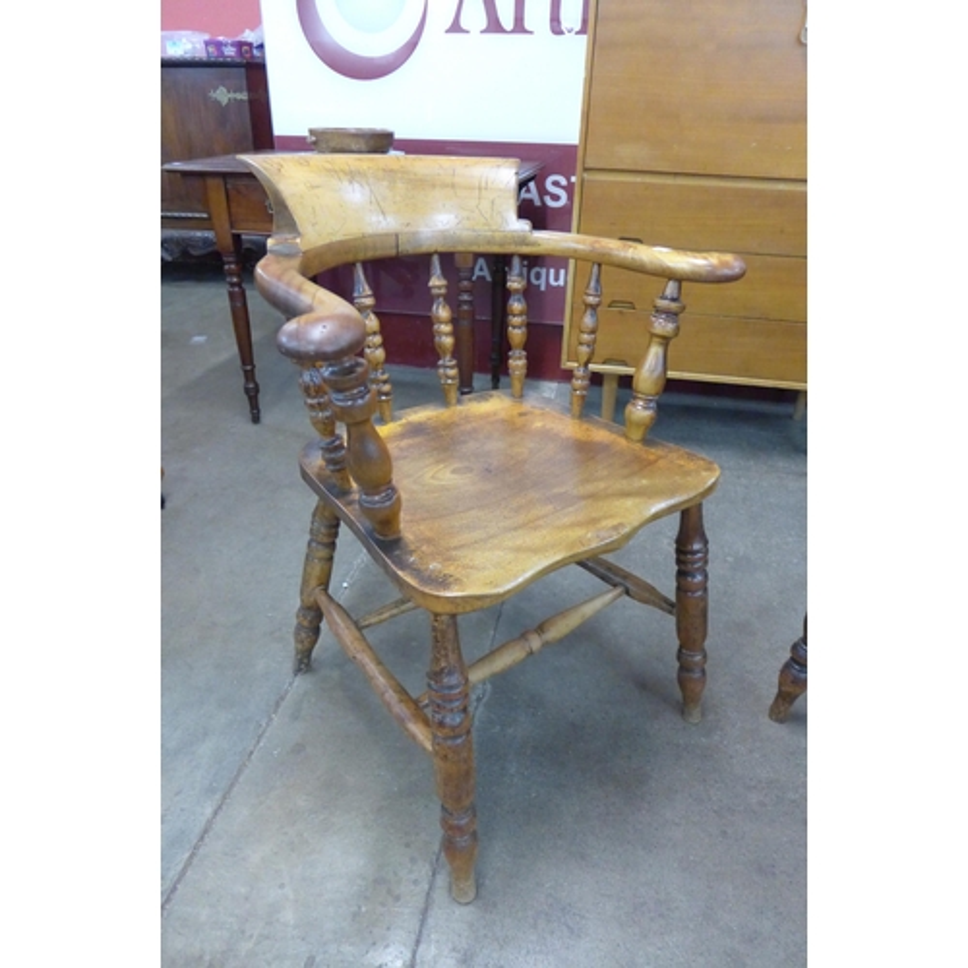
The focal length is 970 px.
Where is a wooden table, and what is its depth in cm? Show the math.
Pixel: (256, 217)
Edge pixels: (163, 167), (500, 337)
Apparent span = √((500 - 163)² + (337 - 167)²) = 377 px
Physical span ≈ 84.9 cm
Depth = focal length × physical span / apparent span = 970 × 84.9 / 377 = 218.4 cm
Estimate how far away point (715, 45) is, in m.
1.864
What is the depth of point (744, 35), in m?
1.850
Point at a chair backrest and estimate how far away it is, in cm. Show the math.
Pixel: (432, 227)
Edge pixels: (258, 273), (738, 277)
Apparent span = √((738 - 258)² + (277 - 273)²) = 480 px
Physical span ≈ 66.5 cm
Depth = focal length × physical span / apparent span = 970 × 66.5 / 480 = 134.4 cm
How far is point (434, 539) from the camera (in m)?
1.173
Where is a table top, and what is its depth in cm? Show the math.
Pixel: (242, 169)
Edge pixels: (165, 165), (541, 169)
Apparent span = √((541 - 165)² + (169 - 165)²) = 376 px
Physical span ≈ 83.1 cm
Depth = focal length × physical span / apparent span = 970 × 83.1 / 376 = 214.4 cm
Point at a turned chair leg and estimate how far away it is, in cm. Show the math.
Pixel: (453, 756)
Edge pixels: (442, 616), (463, 903)
Apparent span = √((463 - 442)² + (903 - 616)²) = 288 px
Physical span ≈ 34.6 cm
Depth = focal length × physical span / apparent span = 970 × 34.6 / 288 = 116.5 cm
